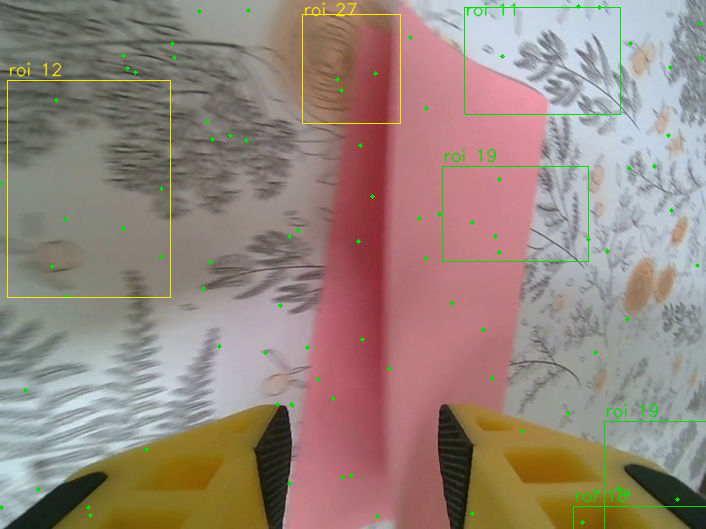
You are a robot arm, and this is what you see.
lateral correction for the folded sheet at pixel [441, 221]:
right
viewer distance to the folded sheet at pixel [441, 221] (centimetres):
17
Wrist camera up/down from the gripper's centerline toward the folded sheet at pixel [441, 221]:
up
